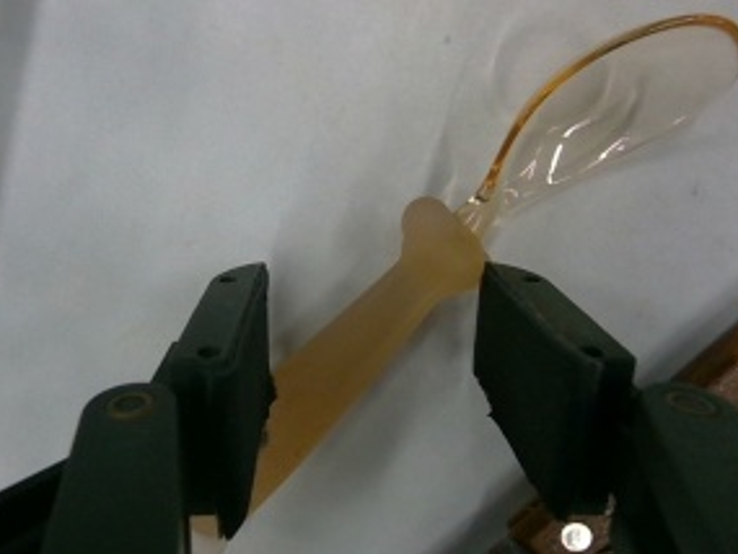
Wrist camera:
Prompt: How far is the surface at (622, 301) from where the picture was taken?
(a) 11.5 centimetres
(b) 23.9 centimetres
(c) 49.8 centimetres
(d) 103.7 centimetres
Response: a

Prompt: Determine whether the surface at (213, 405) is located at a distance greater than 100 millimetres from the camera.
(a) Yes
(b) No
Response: b

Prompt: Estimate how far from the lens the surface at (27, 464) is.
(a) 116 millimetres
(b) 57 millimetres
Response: a

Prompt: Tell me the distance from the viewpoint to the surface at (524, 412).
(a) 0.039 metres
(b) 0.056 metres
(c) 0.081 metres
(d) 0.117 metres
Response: c

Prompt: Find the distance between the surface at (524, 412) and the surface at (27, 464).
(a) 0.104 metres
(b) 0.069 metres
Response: a

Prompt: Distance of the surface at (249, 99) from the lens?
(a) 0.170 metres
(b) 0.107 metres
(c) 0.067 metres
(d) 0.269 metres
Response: b

